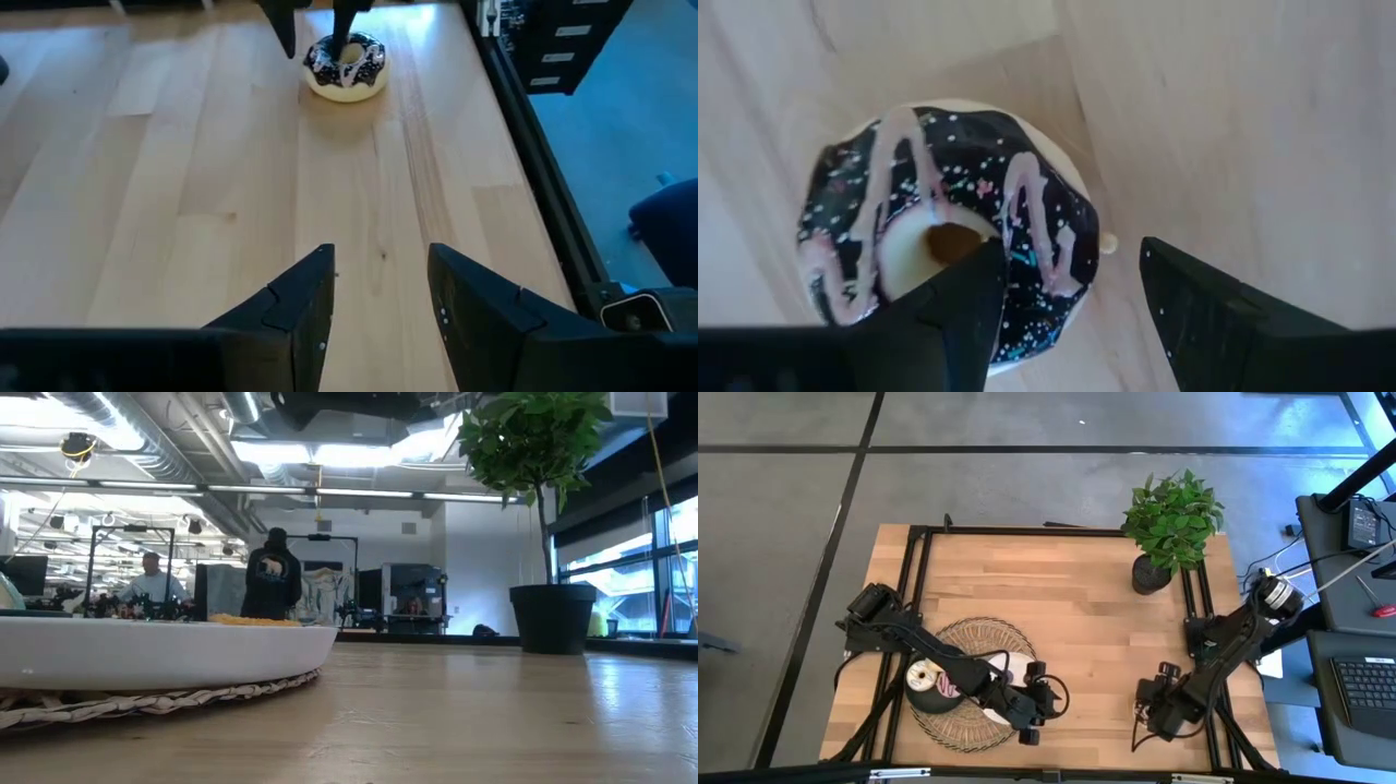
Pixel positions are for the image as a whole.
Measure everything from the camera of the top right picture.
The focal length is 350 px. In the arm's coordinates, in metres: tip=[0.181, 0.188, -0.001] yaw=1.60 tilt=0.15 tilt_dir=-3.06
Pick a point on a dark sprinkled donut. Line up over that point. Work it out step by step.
Dark sprinkled donut: pixel (949, 235)
Going straight down, the gripper lands at: (1080, 255)
Gap right in the picture ≈ -0.038 m
Gap up in the picture ≈ 0.009 m
Picture right, in the arm's axes = (cos(yaw), sin(yaw)) = (cos(1.60), sin(1.60)) = (-0.029, 1.000)
Picture up, in the arm's axes = (-sin(yaw), cos(yaw)) = (-1.000, -0.029)
Move = gap right · picture right + gap up · picture up = -0.038 · (-0.029, 1.000) + 0.009 · (-1.000, -0.029) = (-0.008, -0.038) m
New position = tip + move = (0.181, 0.188) + (-0.008, -0.038) = (0.173, 0.150) m
Length of the move = √((-0.008)² + (-0.038)²) = 0.039 m
Lined up to begin with (within 0.02 m)? 0.039 ≥ 0.02, so no
